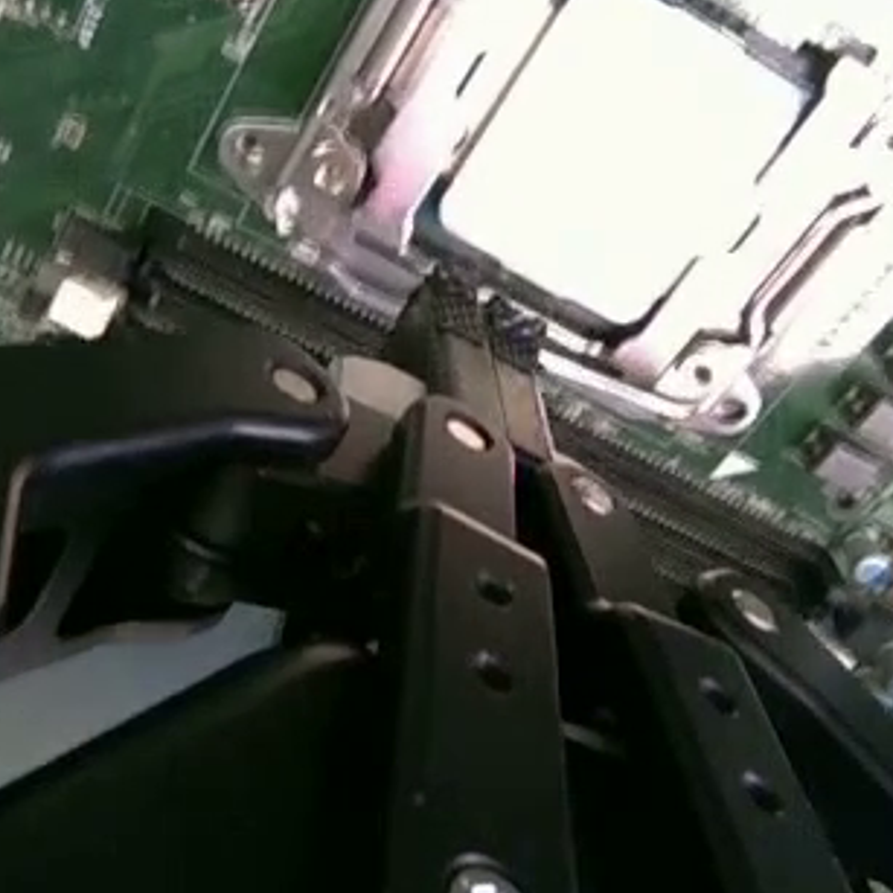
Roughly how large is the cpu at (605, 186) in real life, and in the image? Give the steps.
Real size ≈ 4.5 cm
Endpoints: (540, 287), (710, 26)
Size in pixels = sqrt((710 - 540)^2 + (287 - 26)^2) = 311 px
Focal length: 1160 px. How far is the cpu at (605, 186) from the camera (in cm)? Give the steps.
Distance = focal length * real size / size in pixels = 1160 * 4.5 / 311 = 16.8 cm
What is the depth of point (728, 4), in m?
0.161
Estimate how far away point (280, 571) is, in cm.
11.1
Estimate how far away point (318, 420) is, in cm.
11.0
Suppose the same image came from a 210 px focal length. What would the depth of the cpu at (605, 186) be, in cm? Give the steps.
Distance = focal length * real size / size in pixels = 210 * 4.5 / 311 = 3.0 cm
